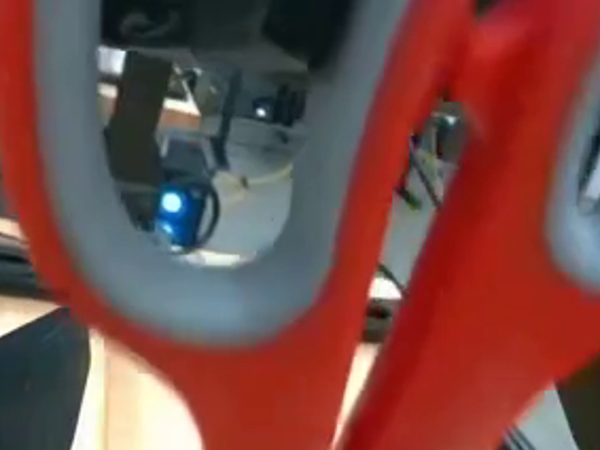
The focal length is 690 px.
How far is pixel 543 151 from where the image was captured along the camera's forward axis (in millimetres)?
54

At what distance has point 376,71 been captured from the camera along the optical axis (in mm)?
50

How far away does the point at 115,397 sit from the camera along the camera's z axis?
0.559 metres

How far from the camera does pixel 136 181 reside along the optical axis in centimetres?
62.6

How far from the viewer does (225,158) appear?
181.97 inches

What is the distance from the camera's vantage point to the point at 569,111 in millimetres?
53

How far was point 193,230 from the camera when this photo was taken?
2394 mm

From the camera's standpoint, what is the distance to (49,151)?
0.177 ft
